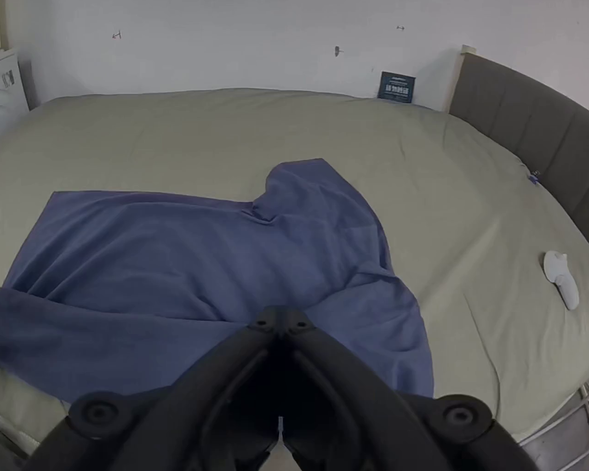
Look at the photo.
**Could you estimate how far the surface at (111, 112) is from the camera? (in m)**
Looks like 0.691 m.

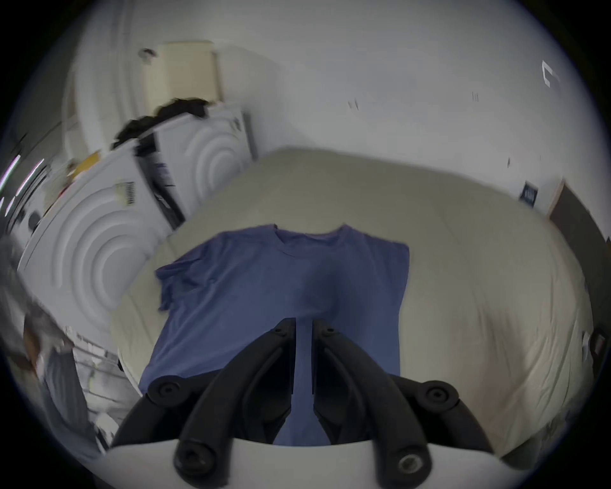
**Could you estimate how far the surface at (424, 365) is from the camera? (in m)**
Looks like 0.207 m.

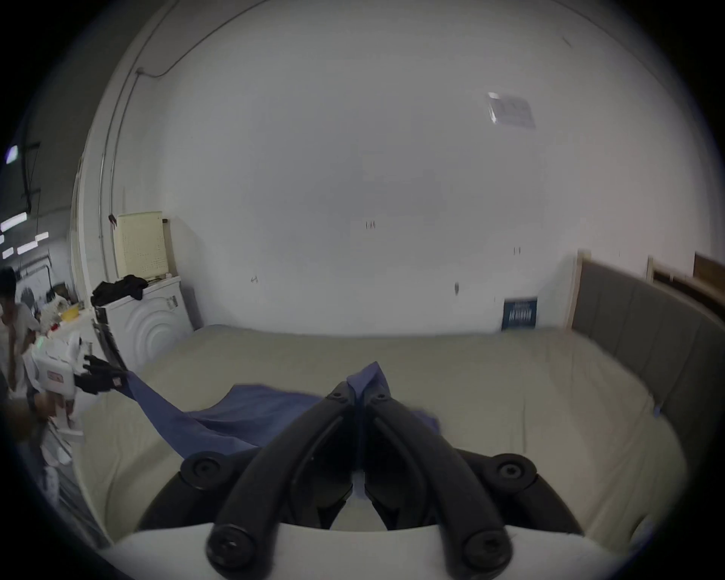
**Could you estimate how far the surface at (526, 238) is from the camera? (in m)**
Looks like 0.702 m.

